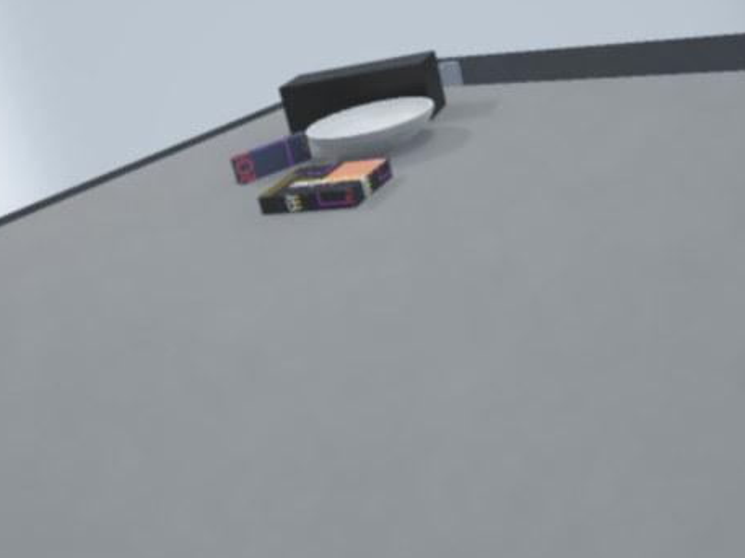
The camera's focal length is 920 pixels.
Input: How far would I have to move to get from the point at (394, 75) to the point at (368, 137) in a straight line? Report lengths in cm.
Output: 10.3 centimeters
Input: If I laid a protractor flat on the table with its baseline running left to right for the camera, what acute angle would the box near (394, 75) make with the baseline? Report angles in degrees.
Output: 18 degrees
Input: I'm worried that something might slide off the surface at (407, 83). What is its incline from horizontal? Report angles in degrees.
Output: 90 degrees
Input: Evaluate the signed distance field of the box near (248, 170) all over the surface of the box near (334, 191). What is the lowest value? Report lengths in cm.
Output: 5.3 centimeters
